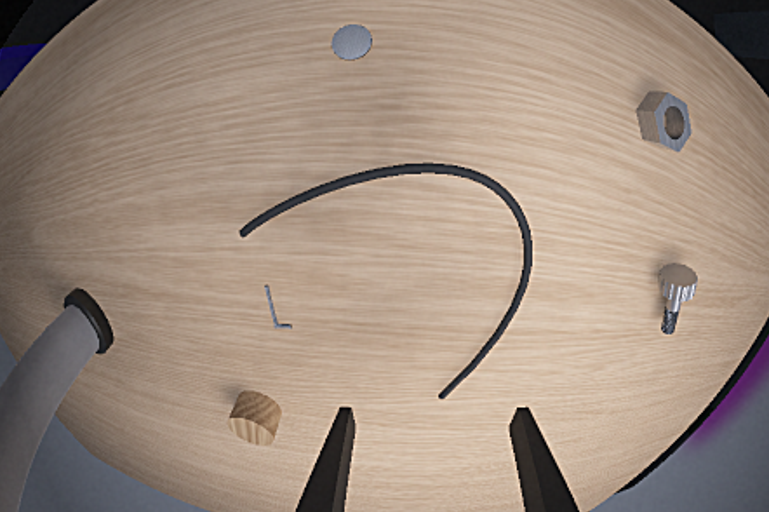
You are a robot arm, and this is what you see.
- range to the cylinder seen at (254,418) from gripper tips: 0.223 meters
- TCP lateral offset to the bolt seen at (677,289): Right: 0.211 meters
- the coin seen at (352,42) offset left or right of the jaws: Left: 0.044 meters
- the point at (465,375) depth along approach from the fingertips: 0.107 meters
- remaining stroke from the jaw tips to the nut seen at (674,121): 0.110 meters
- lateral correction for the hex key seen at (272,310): Left
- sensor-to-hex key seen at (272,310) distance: 0.215 meters
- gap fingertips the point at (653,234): 0.229 meters
